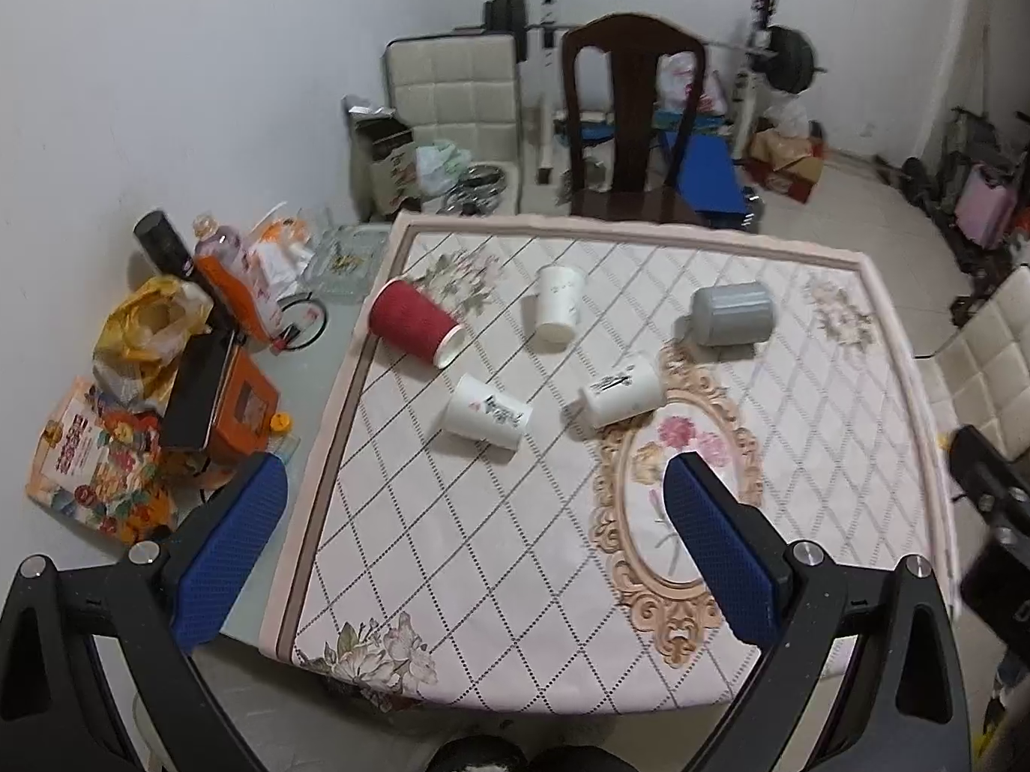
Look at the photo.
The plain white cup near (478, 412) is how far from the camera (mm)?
489 mm
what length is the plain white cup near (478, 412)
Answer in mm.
88 mm
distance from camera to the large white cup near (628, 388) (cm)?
48.7 cm
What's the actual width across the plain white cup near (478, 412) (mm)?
62 mm
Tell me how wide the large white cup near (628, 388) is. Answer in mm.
60 mm
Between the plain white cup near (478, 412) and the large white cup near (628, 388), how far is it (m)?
0.168 m
